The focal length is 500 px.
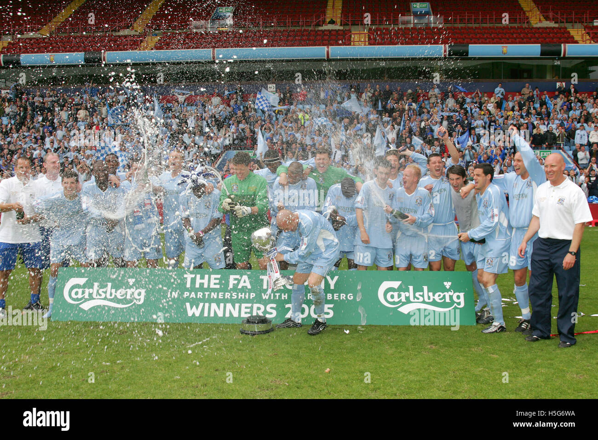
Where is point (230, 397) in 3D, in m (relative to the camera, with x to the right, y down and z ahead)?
(-0.56, 1.44, 4.04)

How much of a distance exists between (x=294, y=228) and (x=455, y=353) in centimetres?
214

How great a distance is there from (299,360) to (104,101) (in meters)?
19.7

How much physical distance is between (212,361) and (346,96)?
58.0ft

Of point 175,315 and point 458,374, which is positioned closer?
point 458,374

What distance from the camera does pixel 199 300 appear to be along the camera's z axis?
609 cm

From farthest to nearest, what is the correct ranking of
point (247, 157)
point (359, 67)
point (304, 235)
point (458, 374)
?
point (359, 67), point (247, 157), point (304, 235), point (458, 374)

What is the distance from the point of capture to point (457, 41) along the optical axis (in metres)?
23.1

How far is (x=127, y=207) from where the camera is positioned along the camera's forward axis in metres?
6.78

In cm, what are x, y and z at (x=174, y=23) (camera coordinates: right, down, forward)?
(-616, -971, 2473)

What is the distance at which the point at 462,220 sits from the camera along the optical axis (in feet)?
21.5

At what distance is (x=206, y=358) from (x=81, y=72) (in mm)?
22217

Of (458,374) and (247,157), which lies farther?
(247,157)

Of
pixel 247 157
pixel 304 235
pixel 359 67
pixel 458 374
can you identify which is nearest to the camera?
pixel 458 374

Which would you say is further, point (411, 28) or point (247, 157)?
point (411, 28)

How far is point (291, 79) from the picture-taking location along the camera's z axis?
72.6ft

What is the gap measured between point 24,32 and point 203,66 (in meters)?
10.0

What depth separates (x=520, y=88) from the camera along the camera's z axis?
22594 millimetres

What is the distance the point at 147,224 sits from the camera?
23.0 ft

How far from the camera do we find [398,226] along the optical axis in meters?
6.66

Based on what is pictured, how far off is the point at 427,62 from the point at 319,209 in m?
16.6

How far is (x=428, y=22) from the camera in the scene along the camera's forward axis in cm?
2502

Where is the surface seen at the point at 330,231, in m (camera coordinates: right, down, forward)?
(0.37, 0.14, 5.95)
